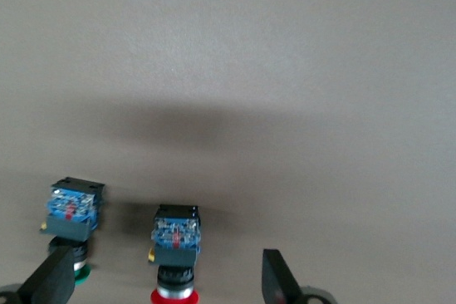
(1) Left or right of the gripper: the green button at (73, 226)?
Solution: Left
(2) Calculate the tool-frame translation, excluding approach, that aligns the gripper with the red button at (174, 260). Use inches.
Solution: Left: 0.1 in and down: 1.6 in
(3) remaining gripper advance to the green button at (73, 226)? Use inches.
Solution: 3.0 in
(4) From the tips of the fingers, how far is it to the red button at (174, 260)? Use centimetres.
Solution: 8.4 cm
